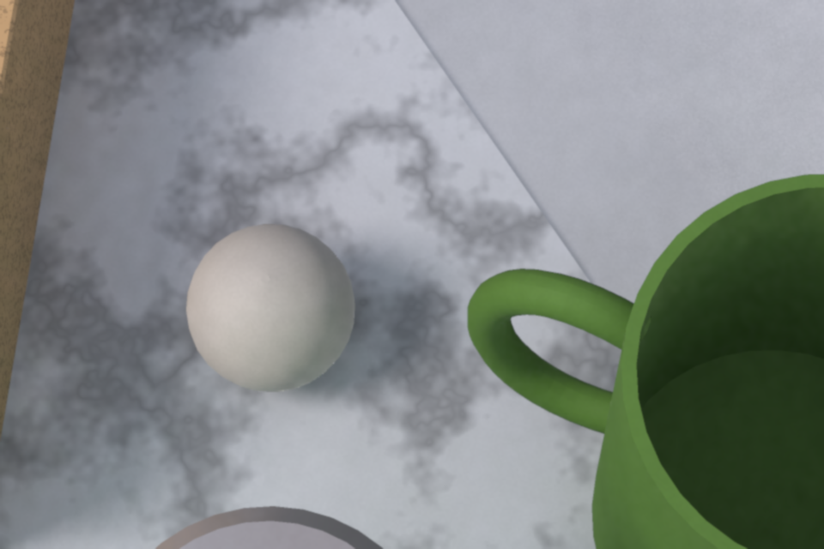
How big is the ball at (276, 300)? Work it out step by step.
Actual size ~ 4.0 cm
Endpoints: (211, 367), (329, 248)
Size in pixels = sqrt((329 - 211)**2 + (367 - 248)**2) = 168 px
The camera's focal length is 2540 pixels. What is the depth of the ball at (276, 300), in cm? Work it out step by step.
Depth = focal length * actual size / size in pixels = 2540 * 4.0 / 168 = 60.5 cm
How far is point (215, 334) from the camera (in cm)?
59.4
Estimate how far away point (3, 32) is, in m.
0.587
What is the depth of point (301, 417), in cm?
62.0
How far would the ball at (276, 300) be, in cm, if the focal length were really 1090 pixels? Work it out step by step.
Depth = focal length * actual size / size in pixels = 1090 * 4.0 / 168 = 26.0 cm
